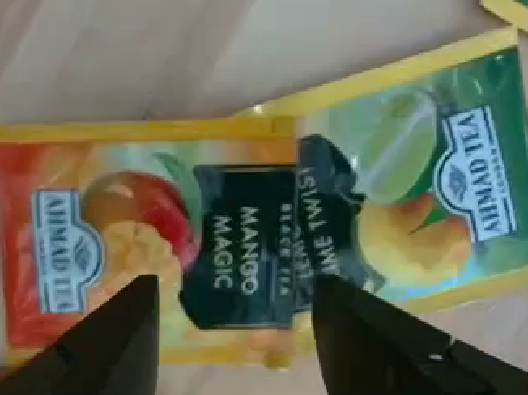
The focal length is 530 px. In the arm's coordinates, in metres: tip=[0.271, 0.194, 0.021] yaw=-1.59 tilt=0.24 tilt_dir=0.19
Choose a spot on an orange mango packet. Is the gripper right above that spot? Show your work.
Orange mango packet: at (143, 232)
Where the gripper would land: (243, 275)
Offset right in the image ≈ -0.025 m
Offset up in the image ≈ 0.011 m
Image right, in the arm's axes = (cos(yaw), sin(yaw)) = (cos(-1.59), sin(-1.59)) = (-0.019, -1.000)
Image up, in the arm's axes = (-sin(yaw), cos(yaw)) = (1.000, -0.019)
Move = offset right * image right + offset up * image up = -0.025 * (-0.019, -1.000) + 0.011 * (1.000, -0.019) = (0.011, 0.025) m
Goal = tip + move = (0.271, 0.194) + (0.011, 0.025) = (0.282, 0.219) m
Length of the move = sqrt(0.011^2 + 0.025^2) = 0.027 m
Lined up (within 0.02 m)? 0.027 >= 0.02, so no
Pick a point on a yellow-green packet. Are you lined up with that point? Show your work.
Yellow-green packet: at (434, 185)
Where the gripper would land: (243, 275)
Offset right in the image ≈ 0.047 m
Offset up in the image ≈ 0.023 m
Image right, in the arm's axes = (cos(yaw), sin(yaw)) = (cos(-1.59), sin(-1.59)) = (-0.019, -1.000)
Image up, in the arm's axes = (-sin(yaw), cos(yaw)) = (1.000, -0.019)
Move = offset right * image right + offset up * image up = 0.047 * (-0.019, -1.000) + 0.023 * (1.000, -0.019) = (0.022, -0.047) m
Goal = tip + move = (0.271, 0.194) + (0.022, -0.047) = (0.293, 0.147) m
Length of the move = sqrt(0.022^2 + (-0.047)^2) = 0.052 m
Lined up (within 0.02 m)? 0.052 >= 0.02, so no
